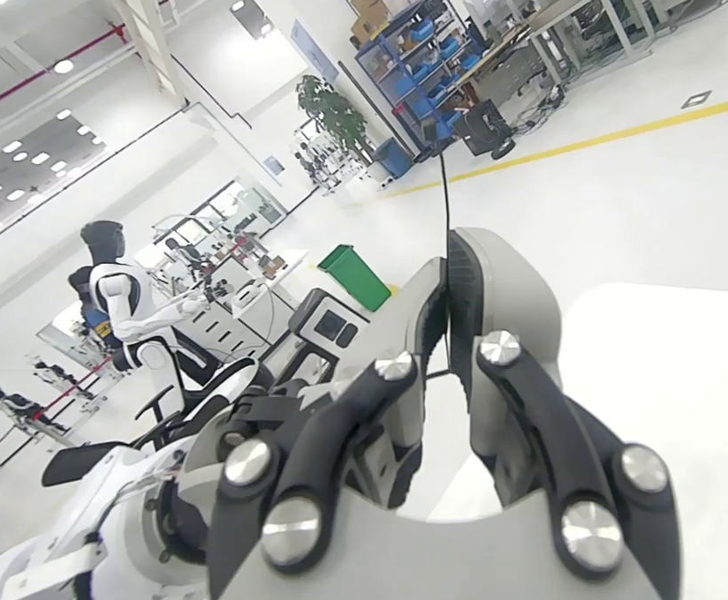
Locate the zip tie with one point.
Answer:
(444, 188)

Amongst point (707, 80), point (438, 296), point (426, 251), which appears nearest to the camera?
point (438, 296)

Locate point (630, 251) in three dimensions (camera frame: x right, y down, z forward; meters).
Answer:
(1.056, -0.189, 1.366)

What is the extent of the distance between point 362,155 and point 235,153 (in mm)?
2845

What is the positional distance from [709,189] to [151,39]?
8054 millimetres

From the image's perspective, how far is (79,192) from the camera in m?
6.79

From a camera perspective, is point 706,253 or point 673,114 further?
point 673,114

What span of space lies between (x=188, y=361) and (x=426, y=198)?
7.919 feet

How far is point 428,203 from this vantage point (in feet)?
12.21

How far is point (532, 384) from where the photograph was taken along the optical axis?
0.252 feet

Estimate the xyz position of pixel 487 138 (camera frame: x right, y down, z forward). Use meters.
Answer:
(1.152, -1.507, 3.375)

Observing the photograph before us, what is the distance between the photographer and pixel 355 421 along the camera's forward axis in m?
0.08

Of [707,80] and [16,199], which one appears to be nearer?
[707,80]

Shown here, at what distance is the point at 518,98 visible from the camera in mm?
3781

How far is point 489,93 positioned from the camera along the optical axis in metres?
3.64

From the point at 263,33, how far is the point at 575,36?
18.060 ft

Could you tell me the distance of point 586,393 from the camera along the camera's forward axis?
397mm

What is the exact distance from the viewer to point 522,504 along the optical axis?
0.06 m
